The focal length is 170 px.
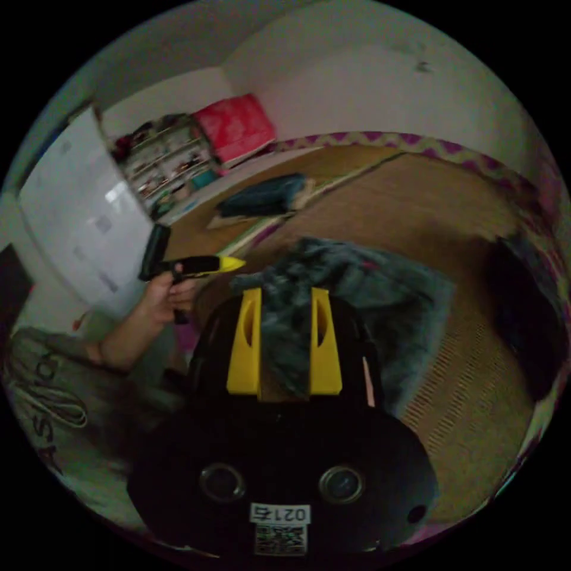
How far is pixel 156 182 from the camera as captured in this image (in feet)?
6.871

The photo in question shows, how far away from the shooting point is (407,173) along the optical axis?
0.750m

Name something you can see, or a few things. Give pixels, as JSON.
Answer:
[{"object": "jeans", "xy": [357, 297]}, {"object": "woven mat", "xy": [475, 380]}]

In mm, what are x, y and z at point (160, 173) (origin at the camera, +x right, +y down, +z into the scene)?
(-2209, -2023, 2013)

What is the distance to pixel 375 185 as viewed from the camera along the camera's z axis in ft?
2.303

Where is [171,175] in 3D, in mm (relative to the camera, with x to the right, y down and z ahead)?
(-2017, -1996, 2126)

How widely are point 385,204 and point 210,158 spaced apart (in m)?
3.244

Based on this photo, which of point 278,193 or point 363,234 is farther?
point 278,193

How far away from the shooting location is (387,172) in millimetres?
790

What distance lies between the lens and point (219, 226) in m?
0.818

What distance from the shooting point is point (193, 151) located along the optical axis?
2141mm

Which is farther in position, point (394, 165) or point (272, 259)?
point (394, 165)

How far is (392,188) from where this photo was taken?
648 millimetres

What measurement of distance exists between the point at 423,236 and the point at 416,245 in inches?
2.48

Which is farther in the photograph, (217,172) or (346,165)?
(217,172)

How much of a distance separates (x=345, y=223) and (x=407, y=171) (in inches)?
31.97

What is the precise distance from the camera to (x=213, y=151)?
85.85 inches

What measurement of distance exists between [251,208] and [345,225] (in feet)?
1.528
